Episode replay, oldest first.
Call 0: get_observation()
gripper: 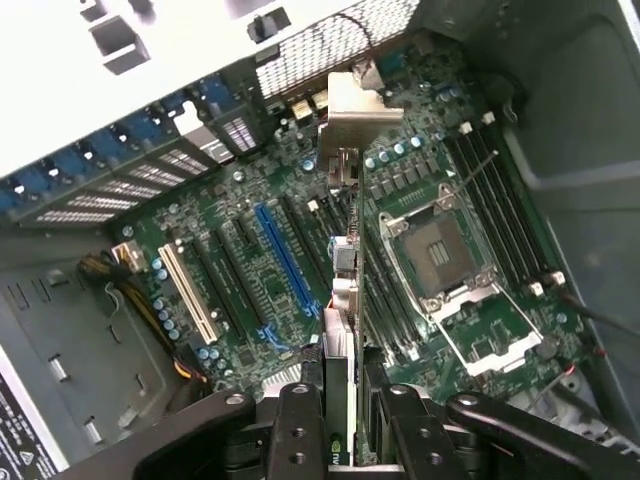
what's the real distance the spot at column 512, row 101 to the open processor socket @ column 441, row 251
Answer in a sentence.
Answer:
The straight-line distance between the spot at column 512, row 101 and the open processor socket @ column 441, row 251 is 5.0 inches.
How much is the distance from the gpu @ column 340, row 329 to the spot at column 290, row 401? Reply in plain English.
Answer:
Straight-line distance, the gpu @ column 340, row 329 to the spot at column 290, row 401: 2.0 inches.
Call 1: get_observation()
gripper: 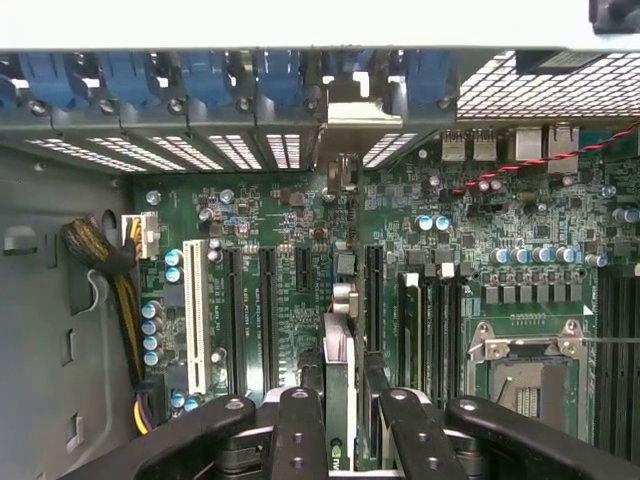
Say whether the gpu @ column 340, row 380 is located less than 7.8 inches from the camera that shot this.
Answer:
Yes
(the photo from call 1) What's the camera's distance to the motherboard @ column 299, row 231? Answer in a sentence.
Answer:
Looking through the camera, the motherboard @ column 299, row 231 is about 9.0 inches away.
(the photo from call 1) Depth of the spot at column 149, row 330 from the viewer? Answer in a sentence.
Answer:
The spot at column 149, row 330 sits 8.6 inches from the camera.
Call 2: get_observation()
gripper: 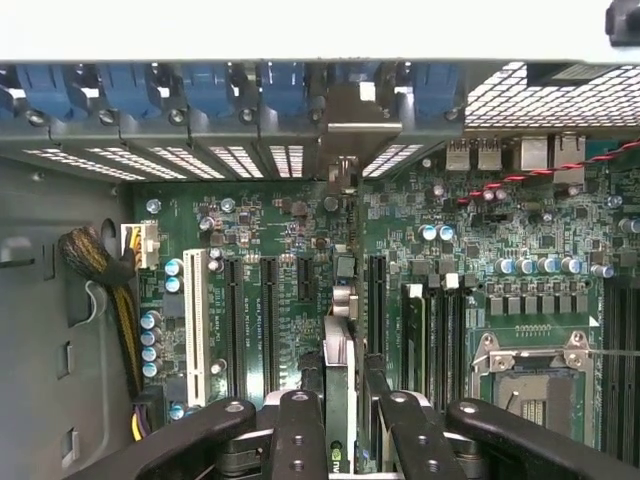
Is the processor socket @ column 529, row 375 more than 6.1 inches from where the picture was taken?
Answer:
Yes
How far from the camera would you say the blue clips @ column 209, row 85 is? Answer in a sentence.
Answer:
Relative to the camera, the blue clips @ column 209, row 85 sit at a depth of 4.0 inches.
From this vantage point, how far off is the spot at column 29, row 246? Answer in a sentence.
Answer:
In camera coordinates, the spot at column 29, row 246 has a depth of 5.7 inches.
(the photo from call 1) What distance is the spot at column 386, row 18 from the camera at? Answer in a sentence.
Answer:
The range from the camera to the spot at column 386, row 18 is 3.1 inches.
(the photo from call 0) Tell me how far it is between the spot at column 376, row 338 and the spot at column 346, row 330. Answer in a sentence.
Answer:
The straight-line distance between the spot at column 376, row 338 and the spot at column 346, row 330 is 7.6 inches.
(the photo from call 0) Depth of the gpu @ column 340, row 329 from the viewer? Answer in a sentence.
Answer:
From where the picture was taken, the gpu @ column 340, row 329 is about 5.8 inches away.
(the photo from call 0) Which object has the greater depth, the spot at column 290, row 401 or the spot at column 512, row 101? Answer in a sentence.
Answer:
Looking at the spot at column 290, row 401 and the spot at column 512, row 101, the one further back is the spot at column 512, row 101.
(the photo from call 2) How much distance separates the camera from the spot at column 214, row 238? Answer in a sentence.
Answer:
From where the picture was taken, the spot at column 214, row 238 is about 8.7 inches away.
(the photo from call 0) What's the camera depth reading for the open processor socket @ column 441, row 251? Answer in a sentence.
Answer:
The depth of the open processor socket @ column 441, row 251 is 13.0 inches.
